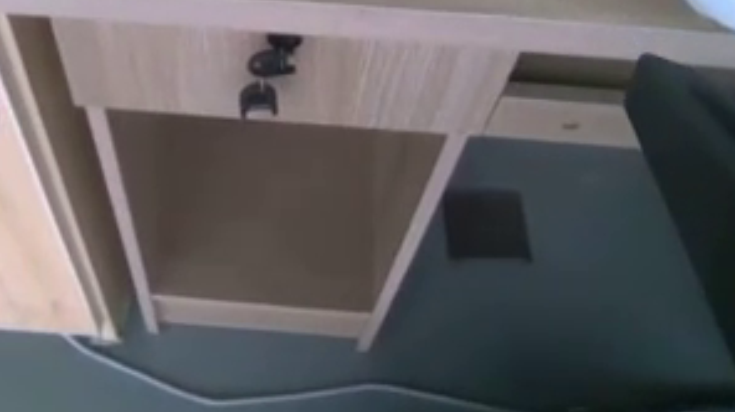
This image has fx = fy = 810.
Question: What's the range from the camera to pixel <368, 376>? Report lengths in cm. Format: JSON
Answer: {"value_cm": 110.6}

Question: Which is further into the scene, pixel <353, 58> or pixel <358, 380>? Format: JSON
Answer: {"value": "pixel <358, 380>"}

Question: What's the spatial distance between pixel <475, 336> and pixel <353, 58>? Report lengths in cm. Format: JSON
Answer: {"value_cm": 70.6}

Question: Out of pixel <264, 33> and pixel <363, 410>, which one is the farther away? Format: JSON
Answer: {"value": "pixel <363, 410>"}

Question: Please report the distance between the lens and pixel <222, 368>. Report lengths in cm. Format: JSON
Answer: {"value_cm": 107.7}

Question: depth from camera for pixel <475, 336>
Report lengths in cm. Format: JSON
Answer: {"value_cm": 115.6}

Question: What distance separates pixel <358, 380> from pixel <368, 376>? Report lengths in cm. Format: JSON
Answer: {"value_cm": 1.5}

